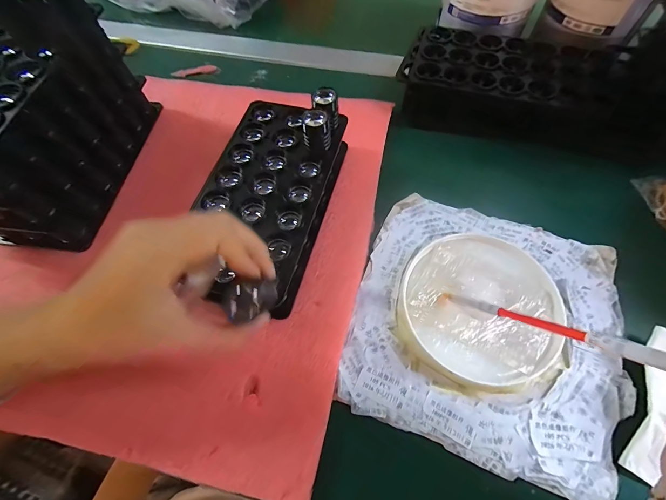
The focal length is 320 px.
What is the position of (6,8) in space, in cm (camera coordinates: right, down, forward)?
(-25.3, -18.7, 24.5)

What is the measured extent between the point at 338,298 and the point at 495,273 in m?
0.130

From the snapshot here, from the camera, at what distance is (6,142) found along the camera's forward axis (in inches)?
8.40

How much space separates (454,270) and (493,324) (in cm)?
4.9

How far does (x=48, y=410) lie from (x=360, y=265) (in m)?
0.241

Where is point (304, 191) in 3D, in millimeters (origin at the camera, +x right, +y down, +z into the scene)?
(-24, -50, 268)

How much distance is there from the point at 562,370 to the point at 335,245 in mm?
199

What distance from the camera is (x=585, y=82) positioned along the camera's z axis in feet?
1.027

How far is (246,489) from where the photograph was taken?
20.5 cm

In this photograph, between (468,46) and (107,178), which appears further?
(468,46)

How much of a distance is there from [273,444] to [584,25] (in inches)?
20.25

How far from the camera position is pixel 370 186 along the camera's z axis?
315 millimetres

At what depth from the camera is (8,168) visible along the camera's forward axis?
22.2cm

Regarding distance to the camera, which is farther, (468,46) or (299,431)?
(468,46)

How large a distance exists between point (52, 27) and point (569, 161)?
0.482 meters

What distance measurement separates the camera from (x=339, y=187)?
31.0 centimetres

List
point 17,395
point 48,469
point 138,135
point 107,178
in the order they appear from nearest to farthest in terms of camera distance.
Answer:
point 17,395
point 107,178
point 138,135
point 48,469

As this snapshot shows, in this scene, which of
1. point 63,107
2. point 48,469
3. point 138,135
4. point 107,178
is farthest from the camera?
point 48,469

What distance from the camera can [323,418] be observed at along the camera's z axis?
0.730ft

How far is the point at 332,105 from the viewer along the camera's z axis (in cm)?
27.3

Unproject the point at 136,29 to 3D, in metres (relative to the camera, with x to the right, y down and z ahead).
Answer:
(-0.276, -0.310, 0.445)

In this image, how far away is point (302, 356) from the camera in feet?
0.785

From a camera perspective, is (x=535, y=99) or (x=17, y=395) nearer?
(x=17, y=395)
